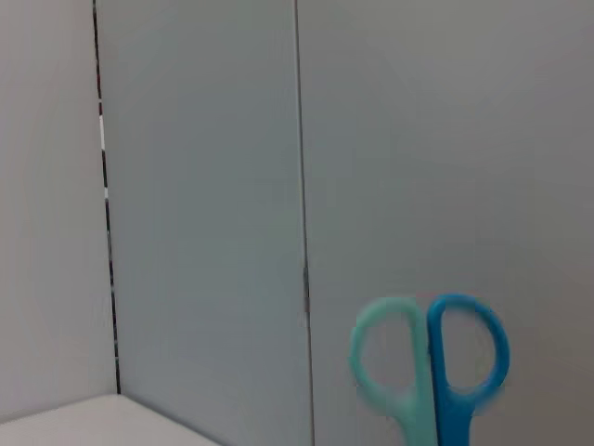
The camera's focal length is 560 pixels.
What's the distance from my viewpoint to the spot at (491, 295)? Roughly 371 millimetres from the viewpoint.
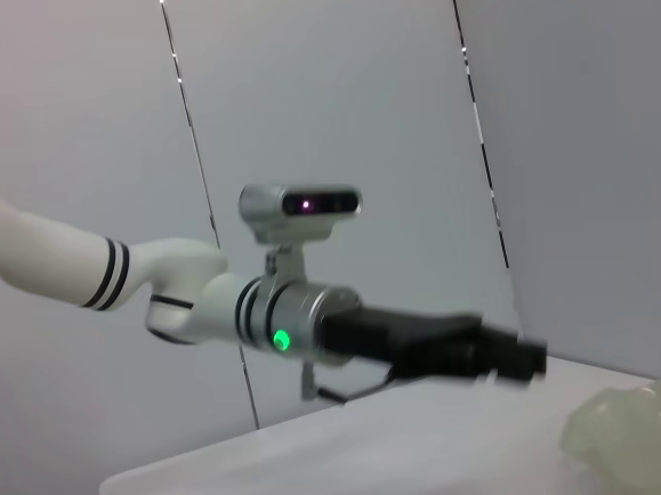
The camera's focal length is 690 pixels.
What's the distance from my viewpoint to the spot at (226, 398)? Roughly 904 millimetres from the viewpoint.
